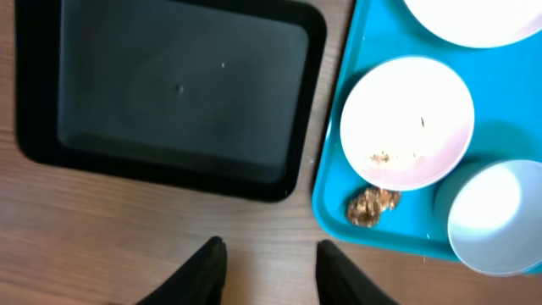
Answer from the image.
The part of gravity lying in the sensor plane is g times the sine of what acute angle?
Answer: 12 degrees
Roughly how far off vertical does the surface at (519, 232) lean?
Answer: 25 degrees
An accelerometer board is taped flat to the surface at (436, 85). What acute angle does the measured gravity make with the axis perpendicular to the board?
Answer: 65 degrees
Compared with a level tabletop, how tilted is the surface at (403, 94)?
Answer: 6 degrees
